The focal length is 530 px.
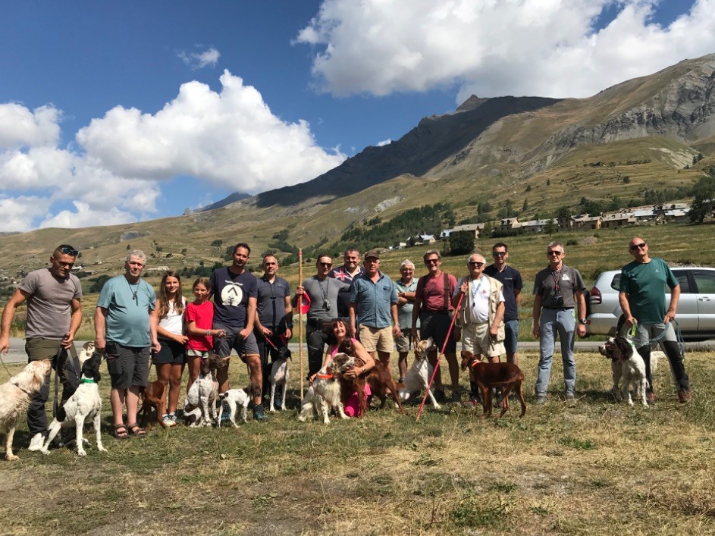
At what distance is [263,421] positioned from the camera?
296 inches

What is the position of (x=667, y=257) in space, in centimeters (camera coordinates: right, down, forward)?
(3264, -110, 5555)

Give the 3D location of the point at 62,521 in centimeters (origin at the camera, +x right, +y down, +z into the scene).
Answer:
(-231, 199, 422)

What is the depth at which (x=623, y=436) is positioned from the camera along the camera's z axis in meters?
6.02

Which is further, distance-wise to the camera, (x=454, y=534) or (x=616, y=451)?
(x=616, y=451)

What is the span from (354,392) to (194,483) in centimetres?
304

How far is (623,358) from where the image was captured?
25.0 ft

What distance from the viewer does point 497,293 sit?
7754 millimetres

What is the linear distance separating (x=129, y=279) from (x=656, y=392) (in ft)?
26.2

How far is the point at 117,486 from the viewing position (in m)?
5.03

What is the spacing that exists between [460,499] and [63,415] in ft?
15.0

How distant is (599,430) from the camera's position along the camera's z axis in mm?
6283

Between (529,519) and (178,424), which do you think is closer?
(529,519)

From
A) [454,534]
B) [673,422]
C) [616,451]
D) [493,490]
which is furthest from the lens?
[673,422]

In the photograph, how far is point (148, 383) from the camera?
7.03 metres

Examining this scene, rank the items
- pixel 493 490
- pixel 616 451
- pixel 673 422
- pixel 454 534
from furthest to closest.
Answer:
1. pixel 673 422
2. pixel 616 451
3. pixel 493 490
4. pixel 454 534

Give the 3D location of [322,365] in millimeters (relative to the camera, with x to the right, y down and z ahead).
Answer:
(-526, 1468, 8063)

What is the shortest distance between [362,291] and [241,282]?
1.78m

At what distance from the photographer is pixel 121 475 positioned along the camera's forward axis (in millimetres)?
5320

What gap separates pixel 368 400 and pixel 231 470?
3.12 meters

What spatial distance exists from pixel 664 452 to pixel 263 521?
403 centimetres

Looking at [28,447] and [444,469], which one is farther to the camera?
[28,447]

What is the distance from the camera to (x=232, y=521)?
4.16 metres
